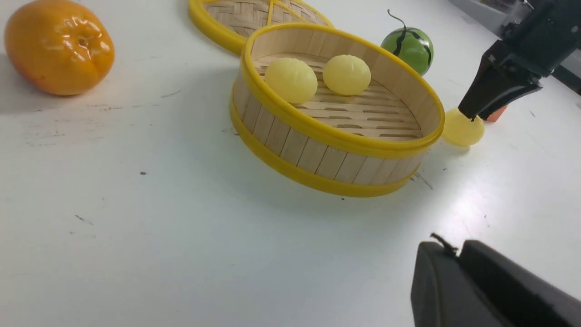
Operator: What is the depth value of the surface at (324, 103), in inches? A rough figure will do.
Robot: 17 inches
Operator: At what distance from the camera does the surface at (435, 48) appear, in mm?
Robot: 796 millimeters
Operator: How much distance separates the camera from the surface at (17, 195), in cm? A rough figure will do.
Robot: 28 centimeters
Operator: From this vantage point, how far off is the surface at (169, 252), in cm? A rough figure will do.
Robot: 29 centimeters
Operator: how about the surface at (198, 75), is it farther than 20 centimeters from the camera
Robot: Yes
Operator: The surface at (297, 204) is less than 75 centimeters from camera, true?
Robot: Yes
